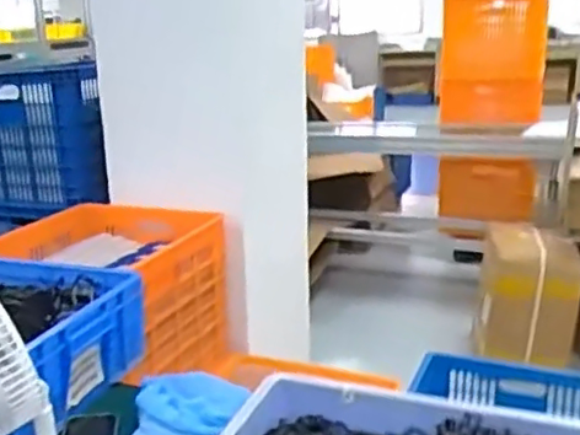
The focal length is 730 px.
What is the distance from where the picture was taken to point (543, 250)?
2.595m

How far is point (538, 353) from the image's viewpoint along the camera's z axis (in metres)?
2.689

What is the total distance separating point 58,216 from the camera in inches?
74.88

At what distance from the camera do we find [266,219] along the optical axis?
2055 mm

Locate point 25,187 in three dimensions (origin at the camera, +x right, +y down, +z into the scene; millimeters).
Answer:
(-767, -89, 2055)

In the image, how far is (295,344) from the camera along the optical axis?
2331mm

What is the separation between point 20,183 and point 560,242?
1771mm

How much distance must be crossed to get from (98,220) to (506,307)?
5.059 feet

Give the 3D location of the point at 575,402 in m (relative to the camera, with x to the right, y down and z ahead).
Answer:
(0.702, 0.461, 1.924)

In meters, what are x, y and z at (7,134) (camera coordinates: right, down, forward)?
(-0.798, -0.237, 2.006)

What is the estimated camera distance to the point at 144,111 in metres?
1.951

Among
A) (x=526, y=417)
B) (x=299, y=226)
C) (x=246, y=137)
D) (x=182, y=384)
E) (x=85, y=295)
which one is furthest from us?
(x=299, y=226)

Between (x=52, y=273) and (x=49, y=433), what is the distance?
43.3 cm

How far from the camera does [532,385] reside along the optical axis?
1.983 meters

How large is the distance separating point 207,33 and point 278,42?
203 millimetres

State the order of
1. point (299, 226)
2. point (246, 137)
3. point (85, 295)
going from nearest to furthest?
point (85, 295) → point (246, 137) → point (299, 226)

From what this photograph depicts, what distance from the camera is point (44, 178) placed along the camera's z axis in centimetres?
200.1

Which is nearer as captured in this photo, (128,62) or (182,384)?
(182,384)

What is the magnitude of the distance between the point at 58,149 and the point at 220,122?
45.7cm

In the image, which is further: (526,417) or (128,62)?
(128,62)

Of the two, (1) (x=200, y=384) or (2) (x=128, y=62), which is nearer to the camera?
(1) (x=200, y=384)

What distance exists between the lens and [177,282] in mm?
1709

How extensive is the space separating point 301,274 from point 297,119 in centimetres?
52.0
